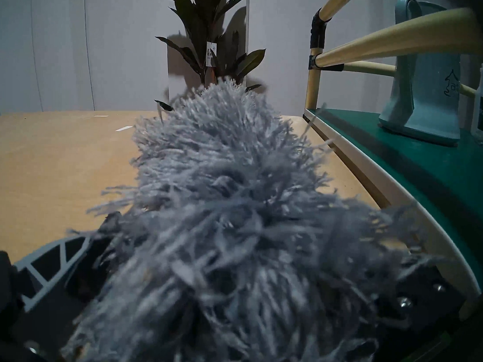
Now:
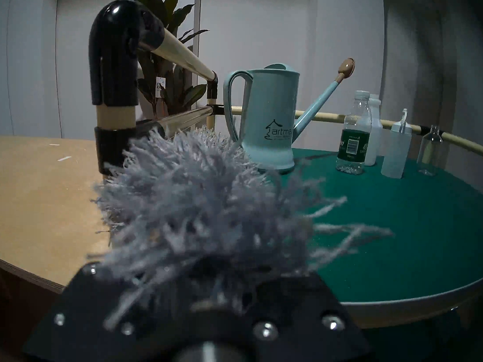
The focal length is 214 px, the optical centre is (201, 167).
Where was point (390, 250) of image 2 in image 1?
out of view
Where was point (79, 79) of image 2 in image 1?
[113, 53]
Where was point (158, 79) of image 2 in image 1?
[209, 44]
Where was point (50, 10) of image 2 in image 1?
out of view
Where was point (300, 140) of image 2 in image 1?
hidden
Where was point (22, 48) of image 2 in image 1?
[48, 22]
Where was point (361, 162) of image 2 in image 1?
out of view
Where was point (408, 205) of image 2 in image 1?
out of view
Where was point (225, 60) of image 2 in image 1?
[280, 25]
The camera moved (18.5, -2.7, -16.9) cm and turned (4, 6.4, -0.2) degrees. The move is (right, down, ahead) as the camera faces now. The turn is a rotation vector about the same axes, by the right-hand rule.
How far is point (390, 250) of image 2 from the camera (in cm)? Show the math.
Match in image 1: out of view, so can't triangulate
Depth ≈ 20.8 cm
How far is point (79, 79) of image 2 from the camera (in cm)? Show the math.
Match in image 1: (113, 53)
Lens distortion: too large to triangulate
Depth ≈ 173.1 cm
